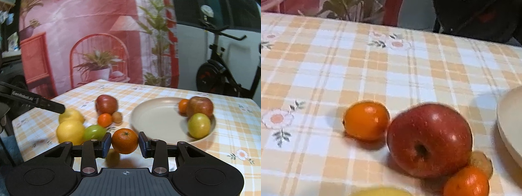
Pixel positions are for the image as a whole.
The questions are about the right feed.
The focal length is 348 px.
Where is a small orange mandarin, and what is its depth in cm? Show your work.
Position in the image: (365, 119)
Edges: (360, 142), (371, 100)
Span in the image = √((371 - 360)² + (142 - 100)²) = 43 px
True span ≈ 3.8 cm
Distance from the camera = focal length · true span / span in the image = 348 · 3.8 / 43 = 30.8 cm
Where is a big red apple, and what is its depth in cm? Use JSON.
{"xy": [429, 138], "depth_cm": 25.4}
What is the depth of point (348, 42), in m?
0.463
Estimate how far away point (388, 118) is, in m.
0.304
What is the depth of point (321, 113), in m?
0.333
